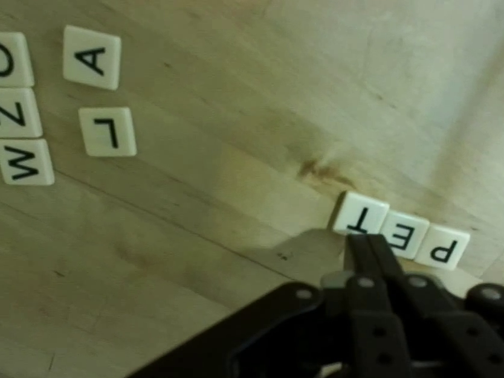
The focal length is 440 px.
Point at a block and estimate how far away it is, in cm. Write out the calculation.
Location: (90, 47)
Edge pixels: (63, 51), (119, 64)
Size in pixels = √((119 - 63)² + (64 - 51)²) = 57 px
Actual size ≈ 1.9 cm
Distance from the camera = focal length · actual size / size in pixels = 440 · 1.9 / 57 = 14.7 cm
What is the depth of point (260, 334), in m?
0.103
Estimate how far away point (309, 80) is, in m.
0.163
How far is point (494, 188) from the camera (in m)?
0.179
